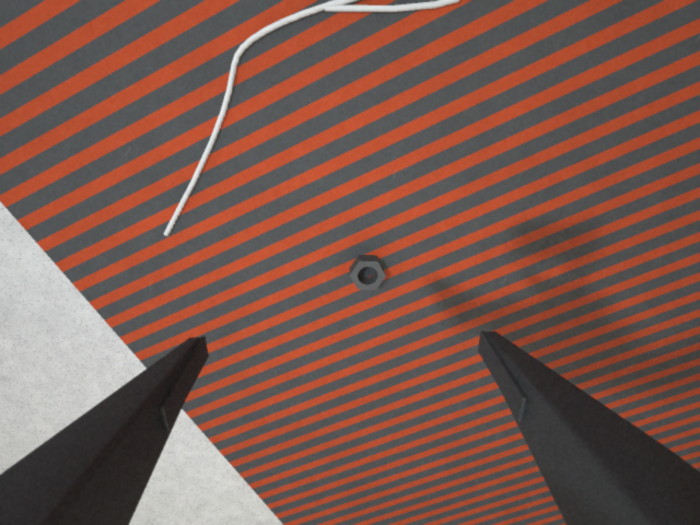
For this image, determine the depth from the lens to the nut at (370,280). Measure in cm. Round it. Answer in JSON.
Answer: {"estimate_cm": 39}
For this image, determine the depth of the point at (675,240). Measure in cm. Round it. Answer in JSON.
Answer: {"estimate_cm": 39}
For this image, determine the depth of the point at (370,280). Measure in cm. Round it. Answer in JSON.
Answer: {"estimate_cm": 39}
